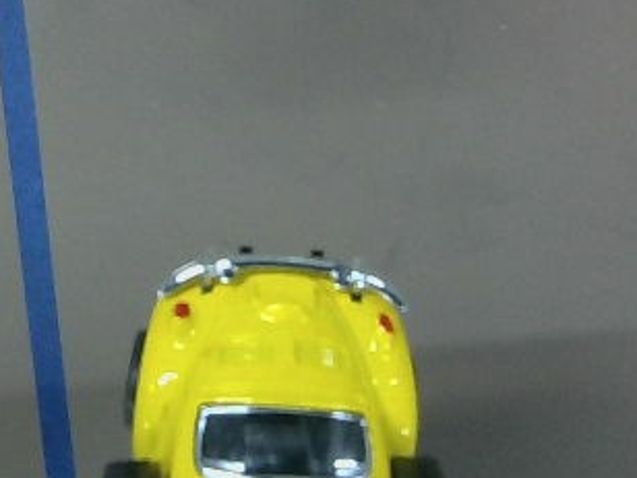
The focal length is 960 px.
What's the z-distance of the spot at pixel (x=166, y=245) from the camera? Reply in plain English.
Judging by eye, the spot at pixel (x=166, y=245) is 0.308 m from the camera.
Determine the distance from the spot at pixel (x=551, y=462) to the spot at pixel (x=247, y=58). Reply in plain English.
The vector from the spot at pixel (x=551, y=462) to the spot at pixel (x=247, y=58) has a length of 0.169 m.
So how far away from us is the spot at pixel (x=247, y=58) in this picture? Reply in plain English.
From where the picture was taken, the spot at pixel (x=247, y=58) is about 0.296 m away.
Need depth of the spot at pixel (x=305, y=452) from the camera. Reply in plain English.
The distance between the lens and the spot at pixel (x=305, y=452) is 0.152 m.
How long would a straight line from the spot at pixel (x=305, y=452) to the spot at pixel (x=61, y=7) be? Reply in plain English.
The distance separating the spot at pixel (x=305, y=452) and the spot at pixel (x=61, y=7) is roughly 0.187 m.
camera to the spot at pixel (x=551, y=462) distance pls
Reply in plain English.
In camera coordinates, the spot at pixel (x=551, y=462) has a depth of 0.338 m.
